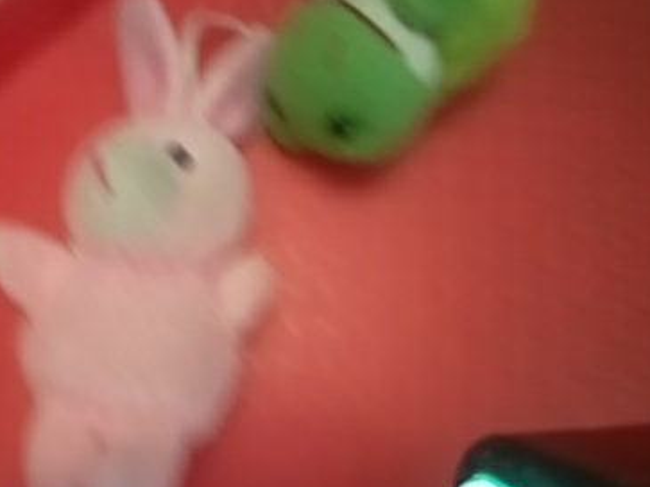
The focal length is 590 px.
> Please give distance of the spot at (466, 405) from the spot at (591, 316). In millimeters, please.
37
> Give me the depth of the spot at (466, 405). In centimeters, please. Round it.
13
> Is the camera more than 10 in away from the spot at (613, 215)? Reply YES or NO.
NO
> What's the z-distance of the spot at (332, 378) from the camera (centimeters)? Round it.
13
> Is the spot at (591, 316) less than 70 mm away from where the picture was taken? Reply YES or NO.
NO
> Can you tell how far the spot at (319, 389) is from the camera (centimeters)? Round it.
13
